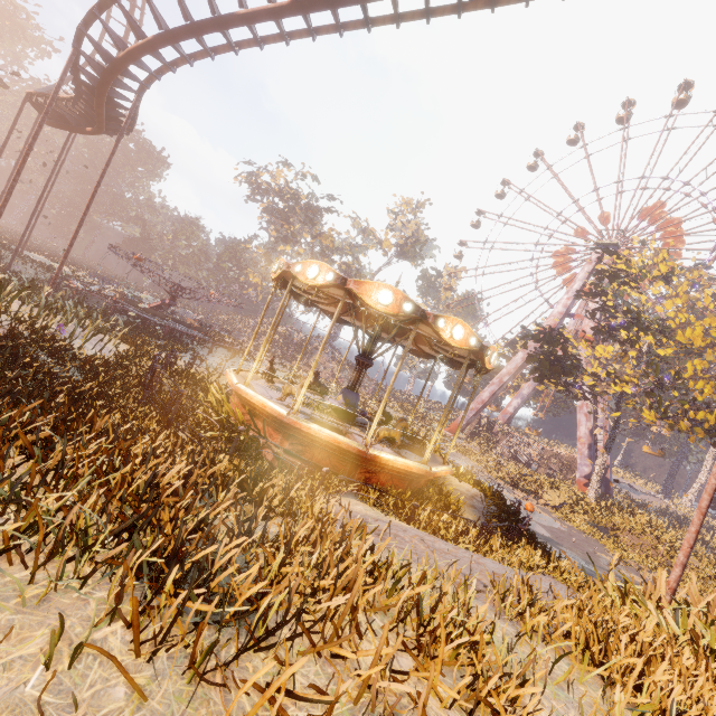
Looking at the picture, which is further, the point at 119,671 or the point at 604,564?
the point at 604,564

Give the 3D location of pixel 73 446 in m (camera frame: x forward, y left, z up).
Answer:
(3.45, 2.74, -0.86)

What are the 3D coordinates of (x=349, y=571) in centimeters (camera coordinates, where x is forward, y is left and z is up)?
(288, 7, -172)

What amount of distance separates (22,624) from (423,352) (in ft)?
43.5

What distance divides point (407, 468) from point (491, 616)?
196 inches

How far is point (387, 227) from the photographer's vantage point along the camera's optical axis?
2800 inches

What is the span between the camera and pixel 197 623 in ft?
6.97

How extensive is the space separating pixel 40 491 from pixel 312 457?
631cm

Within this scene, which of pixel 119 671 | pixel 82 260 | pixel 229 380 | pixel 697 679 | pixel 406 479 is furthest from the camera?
pixel 82 260

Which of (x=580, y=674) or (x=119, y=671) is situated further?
(x=580, y=674)

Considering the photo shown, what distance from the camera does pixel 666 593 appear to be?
6.98 m

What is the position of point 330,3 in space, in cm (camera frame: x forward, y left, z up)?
(1022, 78, 1011)

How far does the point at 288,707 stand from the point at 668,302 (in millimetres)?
28895

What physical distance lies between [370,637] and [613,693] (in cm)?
254

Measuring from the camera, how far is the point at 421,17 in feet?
36.0

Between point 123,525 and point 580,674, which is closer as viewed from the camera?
point 123,525

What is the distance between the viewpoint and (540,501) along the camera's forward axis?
2458cm

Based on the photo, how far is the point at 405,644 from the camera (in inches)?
103

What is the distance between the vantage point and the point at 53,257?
36000 millimetres

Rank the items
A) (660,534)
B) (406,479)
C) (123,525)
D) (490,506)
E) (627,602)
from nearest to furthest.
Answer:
(123,525) → (627,602) → (406,479) → (490,506) → (660,534)

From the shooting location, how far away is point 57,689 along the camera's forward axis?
155cm

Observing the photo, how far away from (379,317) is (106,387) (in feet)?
28.2

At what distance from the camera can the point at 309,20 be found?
11086 millimetres
